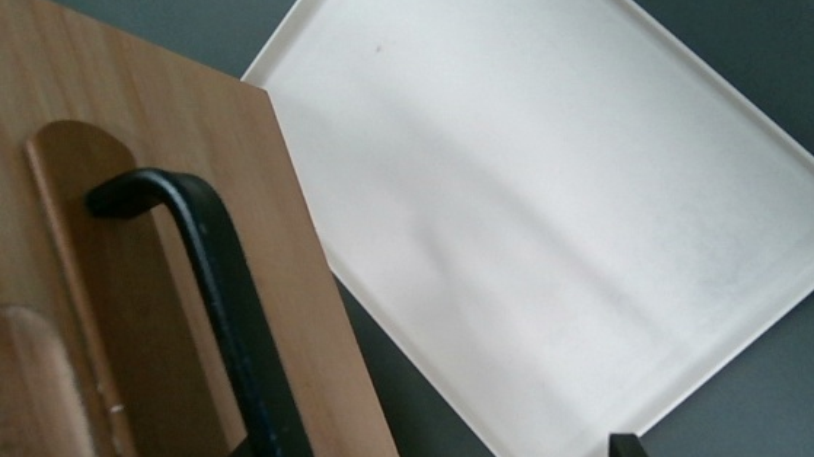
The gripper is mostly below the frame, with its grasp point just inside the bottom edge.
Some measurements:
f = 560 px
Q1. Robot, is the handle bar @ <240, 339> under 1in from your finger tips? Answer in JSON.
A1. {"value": false}

